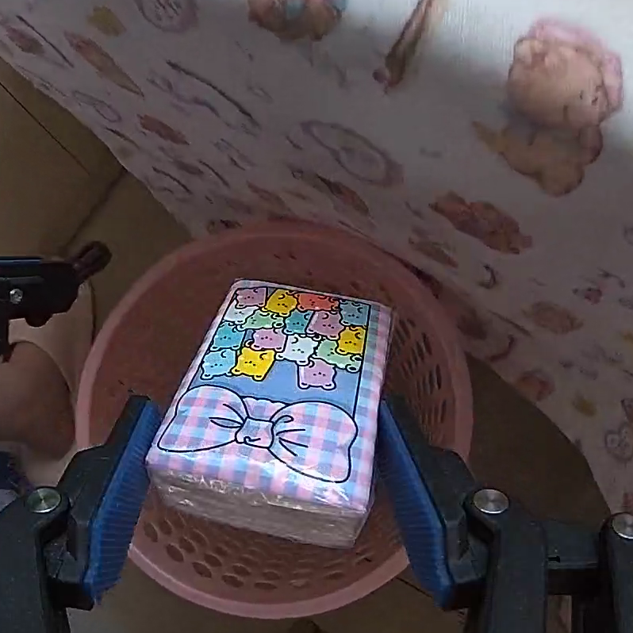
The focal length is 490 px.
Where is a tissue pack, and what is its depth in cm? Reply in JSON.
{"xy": [269, 427], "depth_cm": 10.7}
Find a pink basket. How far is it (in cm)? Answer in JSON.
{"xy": [229, 570], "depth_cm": 27.5}
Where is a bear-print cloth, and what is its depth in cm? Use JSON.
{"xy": [582, 58], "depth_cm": 7.2}
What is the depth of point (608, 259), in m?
0.102
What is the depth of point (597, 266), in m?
0.109
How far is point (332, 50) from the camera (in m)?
0.095
